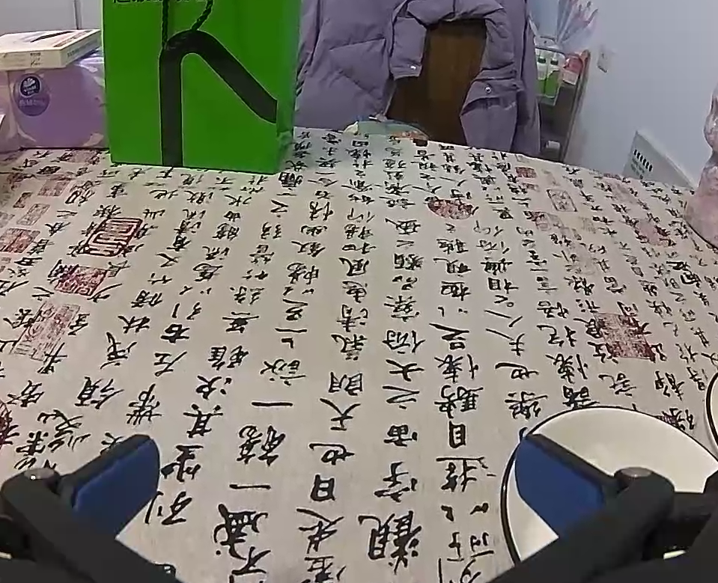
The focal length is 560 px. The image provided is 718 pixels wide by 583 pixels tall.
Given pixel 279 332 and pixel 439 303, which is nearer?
pixel 279 332

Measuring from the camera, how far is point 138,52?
0.453 meters

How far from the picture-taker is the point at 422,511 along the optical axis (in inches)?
9.64

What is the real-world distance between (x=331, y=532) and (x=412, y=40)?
1.045 meters

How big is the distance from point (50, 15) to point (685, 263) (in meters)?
2.942

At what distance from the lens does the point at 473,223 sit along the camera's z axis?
477 mm

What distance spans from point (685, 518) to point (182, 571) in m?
0.199

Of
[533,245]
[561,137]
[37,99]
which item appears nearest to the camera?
[533,245]

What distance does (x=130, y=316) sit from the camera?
333mm

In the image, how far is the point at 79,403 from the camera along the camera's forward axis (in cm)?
27.2

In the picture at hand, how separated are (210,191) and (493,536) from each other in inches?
14.03

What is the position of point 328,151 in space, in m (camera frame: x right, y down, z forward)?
(-0.032, -0.147, 0.575)

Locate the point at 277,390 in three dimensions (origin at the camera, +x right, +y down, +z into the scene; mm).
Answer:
(-44, 54, 299)

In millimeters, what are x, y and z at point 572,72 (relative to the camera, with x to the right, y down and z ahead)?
(781, -796, 1827)

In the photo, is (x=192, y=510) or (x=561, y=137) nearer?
(x=192, y=510)

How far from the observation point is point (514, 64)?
1044mm

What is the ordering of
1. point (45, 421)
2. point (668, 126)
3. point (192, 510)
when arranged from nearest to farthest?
point (192, 510) → point (45, 421) → point (668, 126)

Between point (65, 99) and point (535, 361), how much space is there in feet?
1.662

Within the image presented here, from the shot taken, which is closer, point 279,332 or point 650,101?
point 279,332

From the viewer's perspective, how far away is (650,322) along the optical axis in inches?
15.23

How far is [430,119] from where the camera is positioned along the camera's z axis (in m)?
1.129

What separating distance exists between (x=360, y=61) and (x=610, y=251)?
2.548 feet

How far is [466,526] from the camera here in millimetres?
240
